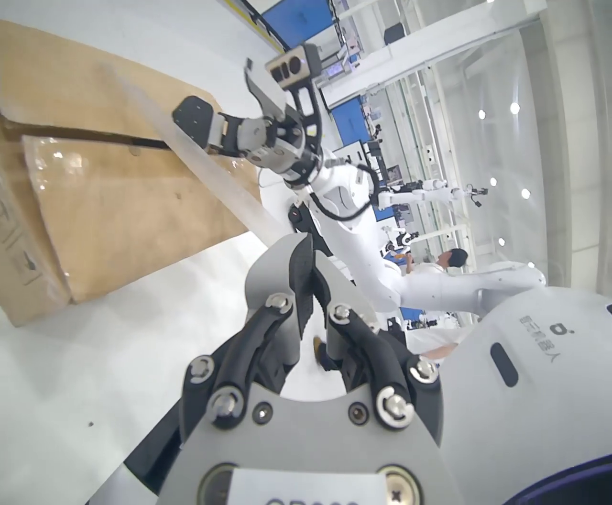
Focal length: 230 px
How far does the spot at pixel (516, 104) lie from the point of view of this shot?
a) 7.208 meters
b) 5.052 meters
b) 5.052 meters
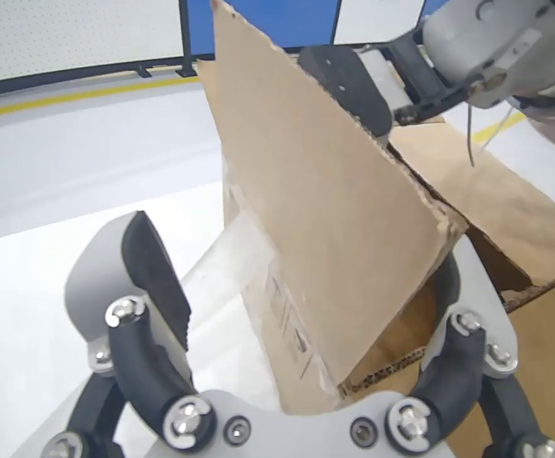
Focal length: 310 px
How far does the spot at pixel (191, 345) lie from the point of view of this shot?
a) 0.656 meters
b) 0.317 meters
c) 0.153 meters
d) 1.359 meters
b) 0.317 meters
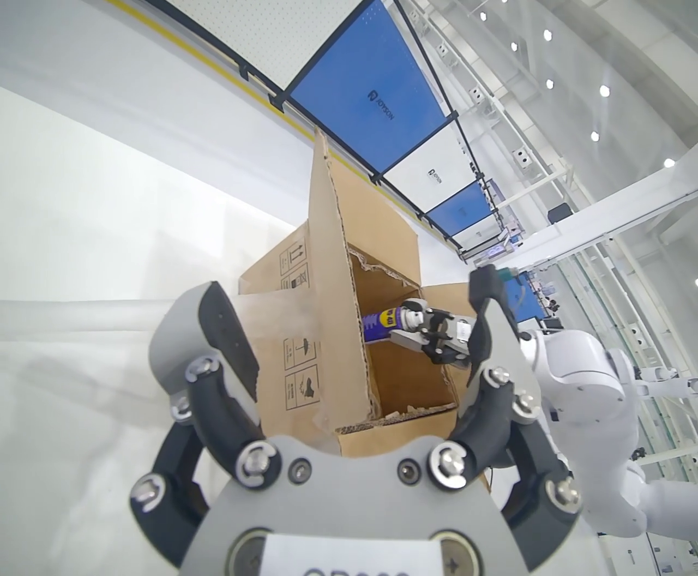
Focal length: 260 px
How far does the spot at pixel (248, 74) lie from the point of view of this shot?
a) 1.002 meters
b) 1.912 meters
b) 1.912 meters
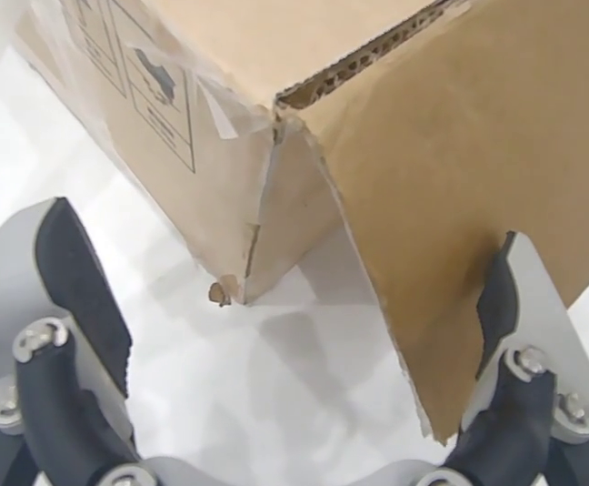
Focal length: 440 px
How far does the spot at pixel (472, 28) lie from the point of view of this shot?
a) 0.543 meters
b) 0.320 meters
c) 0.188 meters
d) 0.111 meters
d) 0.111 meters
